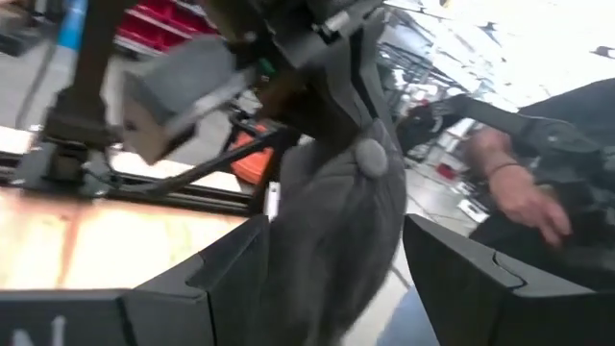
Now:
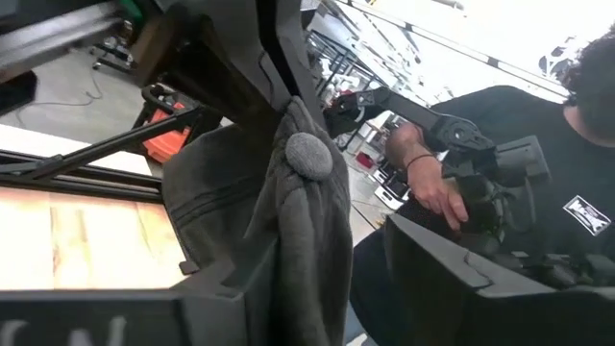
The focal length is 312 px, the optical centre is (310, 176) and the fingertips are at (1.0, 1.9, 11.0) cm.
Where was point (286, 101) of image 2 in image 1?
[369, 123]
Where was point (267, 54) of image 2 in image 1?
[355, 89]
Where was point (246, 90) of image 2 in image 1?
[340, 119]
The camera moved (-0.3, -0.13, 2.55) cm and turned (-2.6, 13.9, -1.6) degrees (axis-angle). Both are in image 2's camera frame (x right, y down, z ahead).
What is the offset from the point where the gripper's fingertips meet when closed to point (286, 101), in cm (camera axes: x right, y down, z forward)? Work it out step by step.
In image 1: (369, 123)
Lens distortion: small
With the camera's turn undone = (369, 123) rotated by (2.6, -13.9, 1.6) degrees = (294, 110)
Disparity in y = 110 − 101 = 9 px, too small to triangulate
Estimated depth ≈ 12.1 cm
Right of the camera = (x − centre x) × depth ÷ focal length = (286 − 310) × 12.1 ÷ 312 = -0.9 cm
Down from the camera = (y − centre y) × depth ÷ focal length = (101 − 176) × 12.1 ÷ 312 = -2.9 cm
Offset = (right, down, depth) − fingertips = (-0.9, -2.9, 12.1) − (1.0, 1.9, 11.0) = (-1.9, -4.8, 1.1) cm
Would closing now pinch that exact spot? no
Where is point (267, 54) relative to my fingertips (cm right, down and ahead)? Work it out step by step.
In image 1: (355, 89)
Lens distortion: small
With the camera's turn undone = (355, 89) rotated by (2.6, -13.9, 1.6) degrees = (282, 74)
Disparity in y = 74 − 54 = 20 px
Pixels from centre = 74 − 176 = -102 px
Depth = (focal length × move down − pixels from centre × move ahead) ÷ disparity = (312 × (-0.13) − (-102) × 2.55) ÷ 20 = (-40.56 − (-260.1)) ÷ 20 = 219.54 ÷ 20 = 11.0 cm
Right of the camera = (x − centre x) × depth ÷ focal length = (267 − 310) × 11.0 ÷ 312 = -1.5 cm
Down from the camera = (y − centre y) × depth ÷ focal length = (54 − 176) × 11.0 ÷ 312 = -4.3 cm
Offset = (right, down, depth) − fingertips = (-1.5, -4.3, 11.0) − (1.0, 1.9, 11.0) = (-2.5, -6.2, 0.0) cm
Would closing now pinch that exact spot? no
